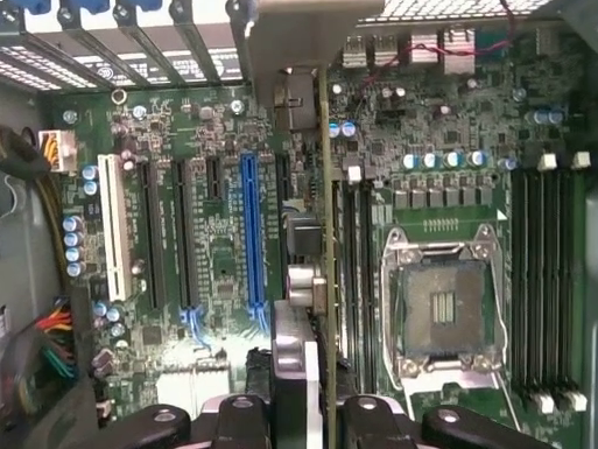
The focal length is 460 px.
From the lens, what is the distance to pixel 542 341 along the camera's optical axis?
0.978 ft

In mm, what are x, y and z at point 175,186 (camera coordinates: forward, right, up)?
(273, -74, 23)

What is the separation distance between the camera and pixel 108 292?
0.274 meters

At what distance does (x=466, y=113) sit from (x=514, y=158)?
0.132ft

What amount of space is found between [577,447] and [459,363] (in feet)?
0.334

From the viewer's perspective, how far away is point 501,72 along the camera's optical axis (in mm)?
282

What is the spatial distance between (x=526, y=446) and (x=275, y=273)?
0.654 feet

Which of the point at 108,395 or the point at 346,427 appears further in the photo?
the point at 108,395

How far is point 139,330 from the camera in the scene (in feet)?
0.917

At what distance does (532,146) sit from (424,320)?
0.407ft

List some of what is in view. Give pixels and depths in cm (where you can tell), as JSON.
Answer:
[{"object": "gpu", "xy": [325, 231]}, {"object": "green motherboard", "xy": [447, 159], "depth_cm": 27.6}, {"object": "CPU socket", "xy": [442, 313], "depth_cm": 29.2}]

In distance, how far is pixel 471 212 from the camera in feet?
0.943

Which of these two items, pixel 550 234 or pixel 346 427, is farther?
pixel 550 234

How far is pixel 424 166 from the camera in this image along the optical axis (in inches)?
10.96

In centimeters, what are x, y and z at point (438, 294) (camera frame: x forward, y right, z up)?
(29.1, 8.7, -4.3)

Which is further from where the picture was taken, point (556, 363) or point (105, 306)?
point (556, 363)

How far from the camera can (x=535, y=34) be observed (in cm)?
26.4

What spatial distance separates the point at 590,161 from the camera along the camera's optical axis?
0.935 feet
